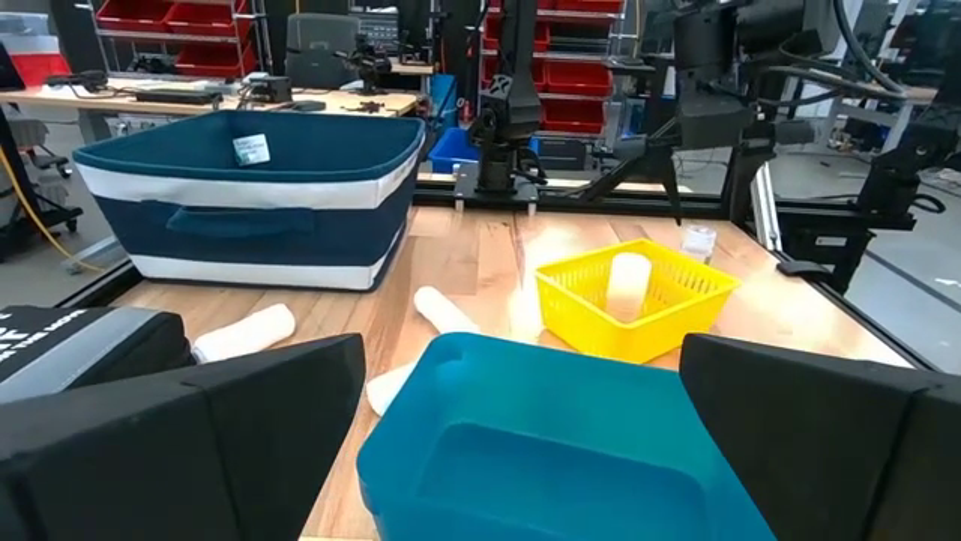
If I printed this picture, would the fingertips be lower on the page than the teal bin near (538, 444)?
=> no
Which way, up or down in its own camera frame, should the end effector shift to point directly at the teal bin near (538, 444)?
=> down
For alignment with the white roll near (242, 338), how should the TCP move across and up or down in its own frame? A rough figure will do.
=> left by 8 inches, down by 5 inches
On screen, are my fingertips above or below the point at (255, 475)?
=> above
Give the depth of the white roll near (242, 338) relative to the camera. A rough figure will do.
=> ~15 inches
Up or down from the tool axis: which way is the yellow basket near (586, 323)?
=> down
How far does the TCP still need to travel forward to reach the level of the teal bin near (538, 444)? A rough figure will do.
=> ~6 inches
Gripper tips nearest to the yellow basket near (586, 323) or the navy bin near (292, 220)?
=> the yellow basket
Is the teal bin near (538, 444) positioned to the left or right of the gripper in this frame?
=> right
